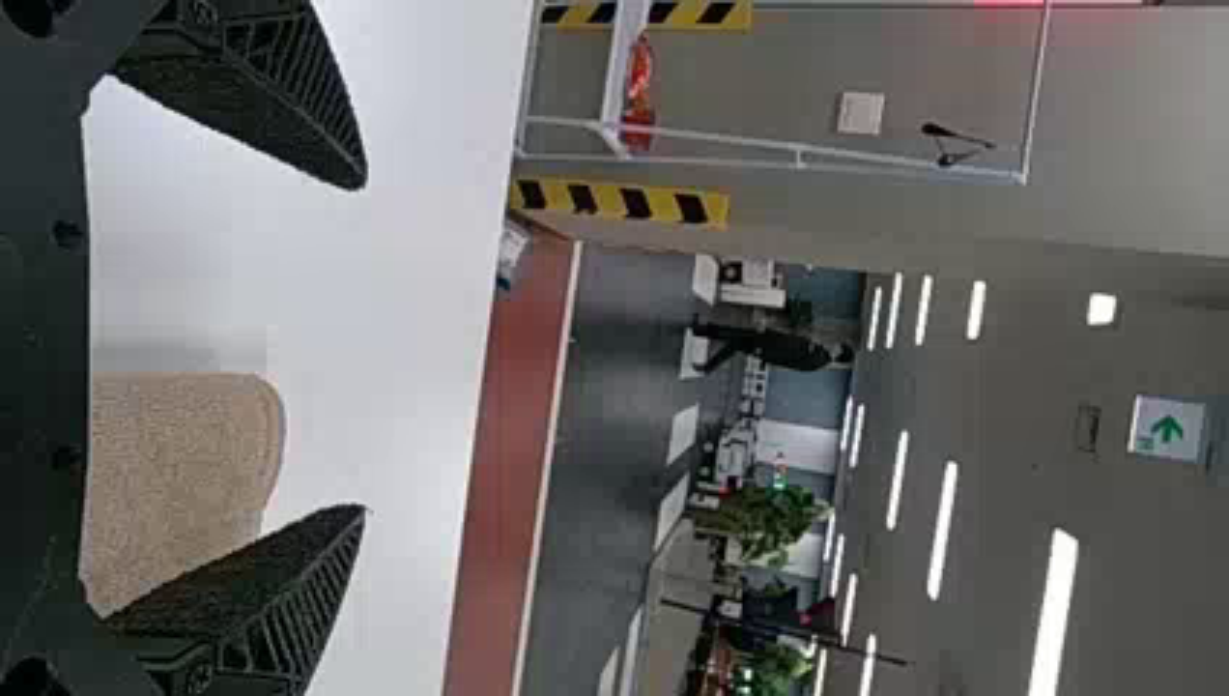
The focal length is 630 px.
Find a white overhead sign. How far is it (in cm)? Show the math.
Location: (1166, 424)
Edges: (1163, 457), (1171, 400)
Size in the image = sqrt((1171 - 1163)**2 + (457 - 400)**2) = 58 px
Real size ~ 22.7 cm
Depth = focal length * real size / size in the image = 630 * 22.7 / 58 = 246.6 cm
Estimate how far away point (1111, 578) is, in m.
2.970
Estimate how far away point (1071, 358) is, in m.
3.747
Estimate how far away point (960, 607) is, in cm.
509.1
